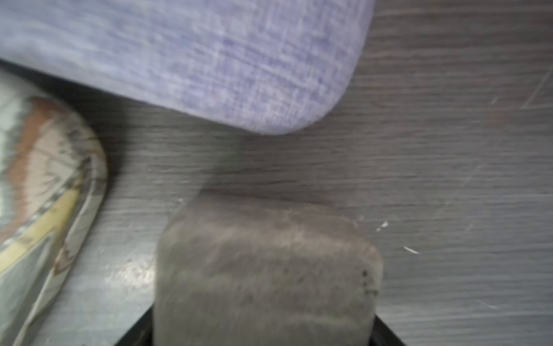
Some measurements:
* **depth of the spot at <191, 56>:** 0.045 m
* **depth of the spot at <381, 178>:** 0.093 m
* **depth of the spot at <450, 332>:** 0.110 m
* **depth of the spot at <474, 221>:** 0.101 m
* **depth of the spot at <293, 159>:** 0.089 m
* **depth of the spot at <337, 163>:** 0.091 m
